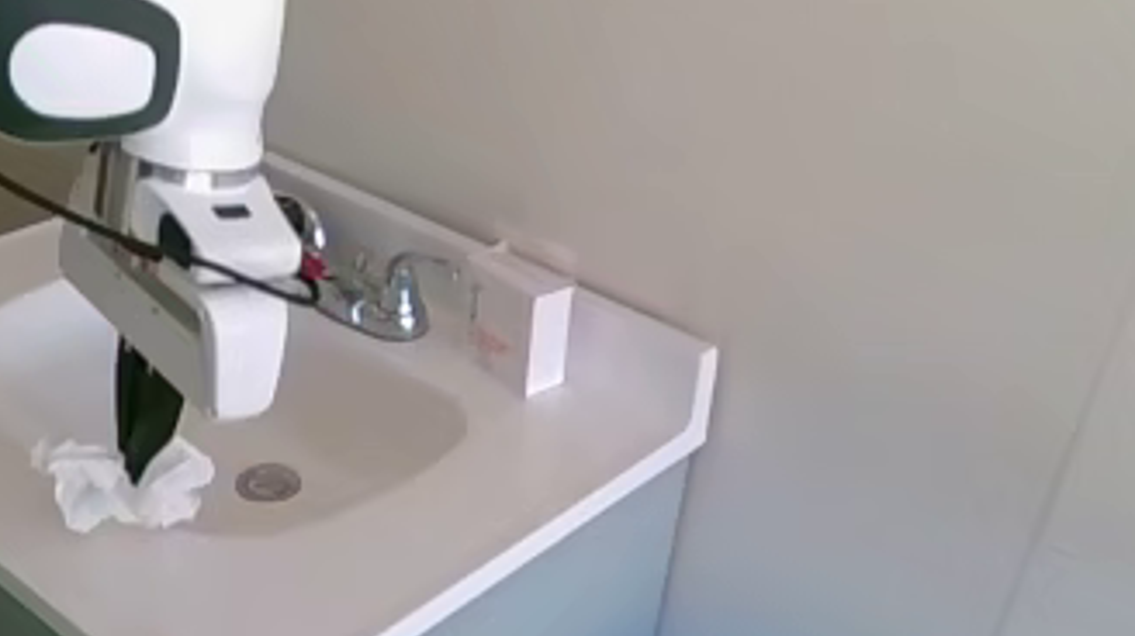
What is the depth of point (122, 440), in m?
0.84
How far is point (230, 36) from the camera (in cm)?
68.5
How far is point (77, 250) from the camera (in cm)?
83.3
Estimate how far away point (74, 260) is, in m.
0.84
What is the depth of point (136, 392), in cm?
81.7
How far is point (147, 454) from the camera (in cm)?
83.8
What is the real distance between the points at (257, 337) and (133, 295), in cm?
10.3
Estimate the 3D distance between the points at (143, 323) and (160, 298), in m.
0.02
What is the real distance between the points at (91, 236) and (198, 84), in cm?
16.3
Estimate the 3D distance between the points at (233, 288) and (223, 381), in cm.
5.0
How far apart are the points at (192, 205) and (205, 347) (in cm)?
7.5
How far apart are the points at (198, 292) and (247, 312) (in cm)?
2.7
